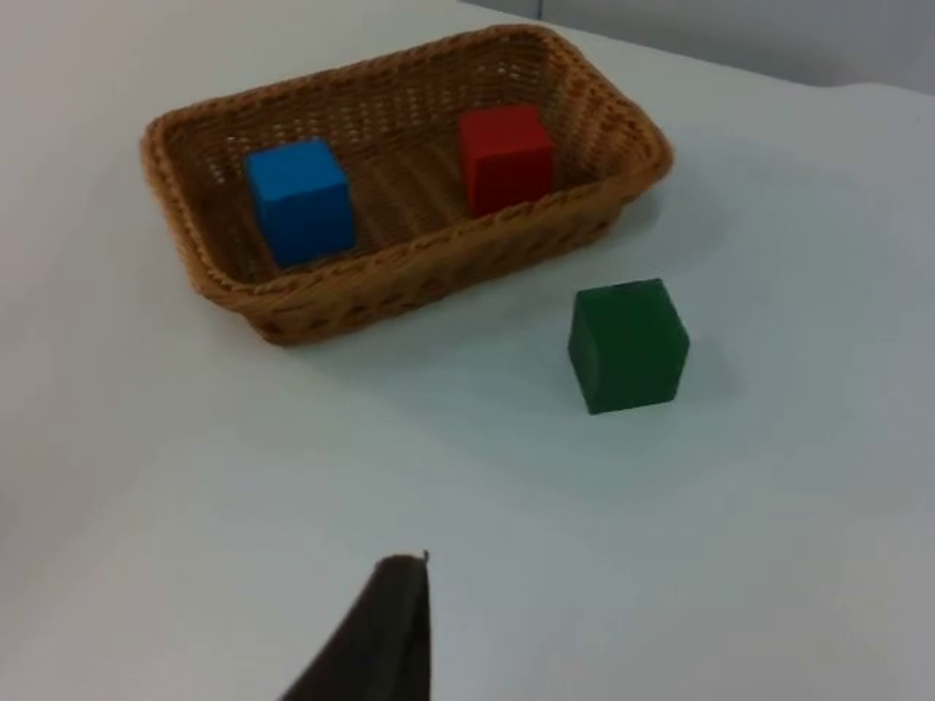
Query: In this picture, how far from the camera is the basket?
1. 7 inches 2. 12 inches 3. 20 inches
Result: 3.
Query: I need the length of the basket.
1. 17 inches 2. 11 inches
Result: 2.
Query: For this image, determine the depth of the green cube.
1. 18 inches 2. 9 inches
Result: 1.
